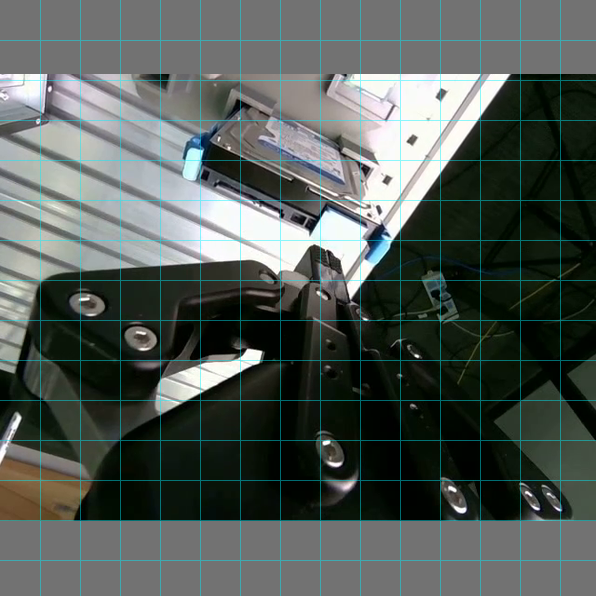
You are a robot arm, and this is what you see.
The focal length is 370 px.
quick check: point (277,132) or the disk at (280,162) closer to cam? The disk at (280,162) is nearer.
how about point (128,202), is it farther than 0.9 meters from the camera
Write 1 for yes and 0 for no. 0
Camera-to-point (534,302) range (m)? That's 1.387 meters.
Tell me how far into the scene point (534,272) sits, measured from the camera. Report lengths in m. Its depth is about 1.319 meters.
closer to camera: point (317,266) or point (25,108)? Point (317,266) is closer.
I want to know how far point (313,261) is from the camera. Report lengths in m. It's 0.154 meters away.
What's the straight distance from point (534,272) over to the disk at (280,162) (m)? Best guess: 1.414 meters.
